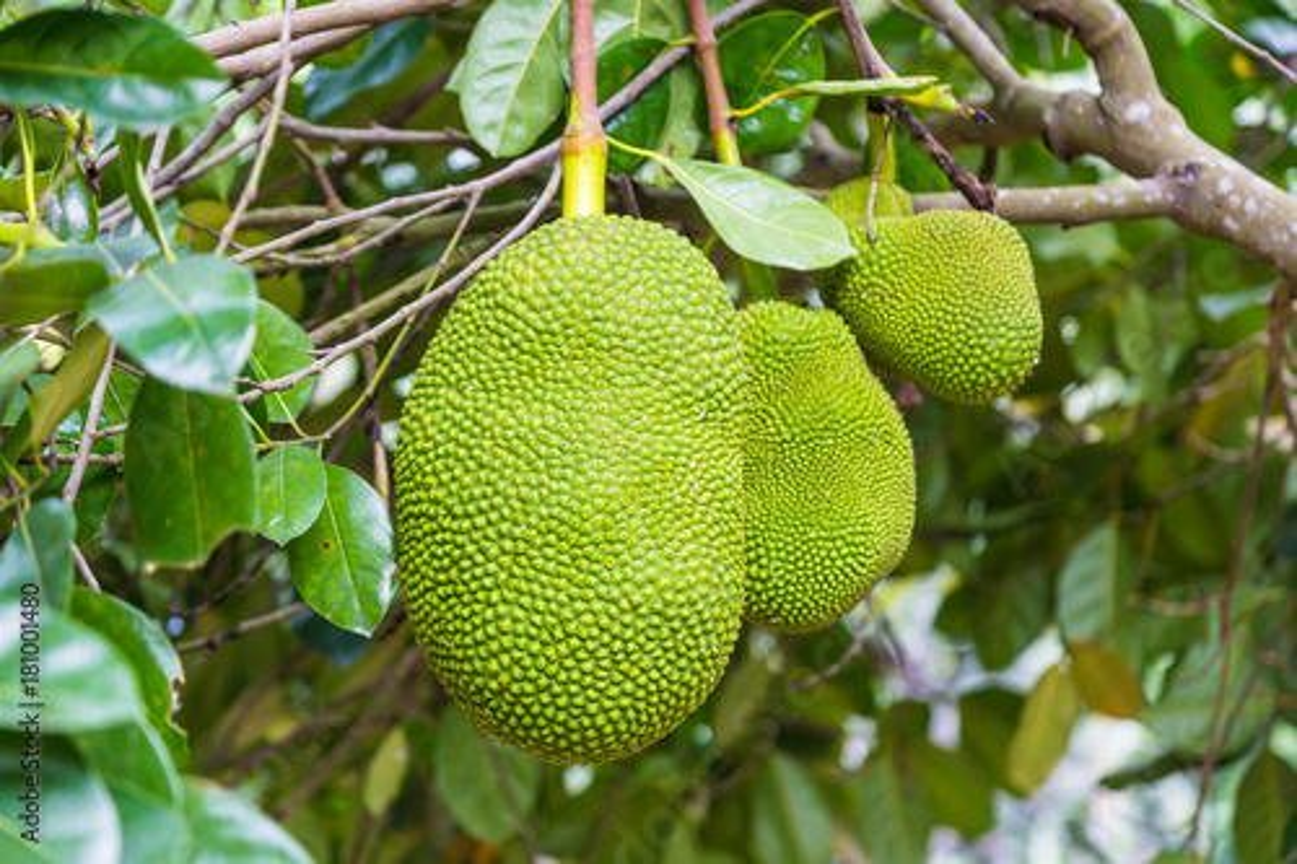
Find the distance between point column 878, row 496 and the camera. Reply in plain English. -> The depth is 1199 mm.
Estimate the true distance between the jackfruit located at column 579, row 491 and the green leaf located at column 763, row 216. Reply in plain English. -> ~245 mm
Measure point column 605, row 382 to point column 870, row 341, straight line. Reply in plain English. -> I get 251 mm.
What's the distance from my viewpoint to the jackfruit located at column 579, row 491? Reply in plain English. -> Somewhere near 1024 mm.
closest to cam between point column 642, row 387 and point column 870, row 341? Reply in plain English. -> I'd say point column 642, row 387.
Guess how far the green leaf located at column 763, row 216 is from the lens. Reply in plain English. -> Looks like 1159 mm.
